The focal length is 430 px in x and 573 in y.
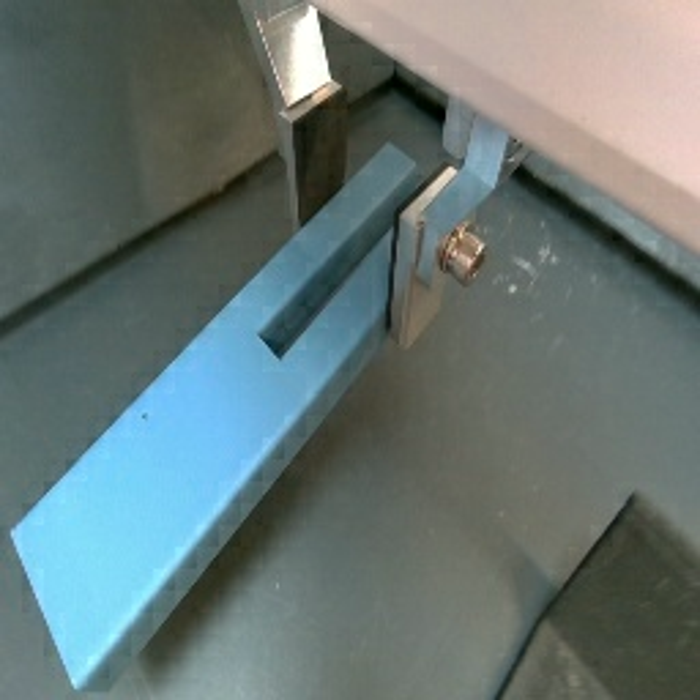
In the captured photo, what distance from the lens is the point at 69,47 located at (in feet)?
0.613

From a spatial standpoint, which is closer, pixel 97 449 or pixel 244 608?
pixel 97 449

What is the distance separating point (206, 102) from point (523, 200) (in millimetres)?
177

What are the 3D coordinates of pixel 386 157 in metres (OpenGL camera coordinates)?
(0.018, 0.057, -0.168)

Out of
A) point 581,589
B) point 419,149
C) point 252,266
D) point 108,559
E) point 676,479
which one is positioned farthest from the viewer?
point 419,149

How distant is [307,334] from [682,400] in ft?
0.547

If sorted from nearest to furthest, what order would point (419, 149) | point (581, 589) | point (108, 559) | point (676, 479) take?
point (108, 559), point (581, 589), point (676, 479), point (419, 149)

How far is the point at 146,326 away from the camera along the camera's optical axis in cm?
19.1

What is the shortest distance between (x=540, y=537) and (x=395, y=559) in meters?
0.054

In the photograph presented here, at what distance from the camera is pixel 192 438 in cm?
12.2

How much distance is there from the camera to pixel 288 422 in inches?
4.95

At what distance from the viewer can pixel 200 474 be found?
0.388 ft

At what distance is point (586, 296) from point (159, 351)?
20.3 cm

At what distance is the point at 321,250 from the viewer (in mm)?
150

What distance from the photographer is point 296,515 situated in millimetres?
155

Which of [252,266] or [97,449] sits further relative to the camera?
[252,266]

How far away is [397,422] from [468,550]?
0.147ft

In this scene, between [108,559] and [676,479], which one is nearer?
[108,559]

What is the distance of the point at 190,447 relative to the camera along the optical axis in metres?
0.121

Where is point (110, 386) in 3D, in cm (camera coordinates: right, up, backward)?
(-9.6, -1.1, -17.7)

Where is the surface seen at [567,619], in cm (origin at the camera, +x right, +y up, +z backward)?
(7.0, -6.3, -13.2)

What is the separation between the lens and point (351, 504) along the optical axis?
15.7cm

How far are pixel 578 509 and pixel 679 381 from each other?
0.249ft
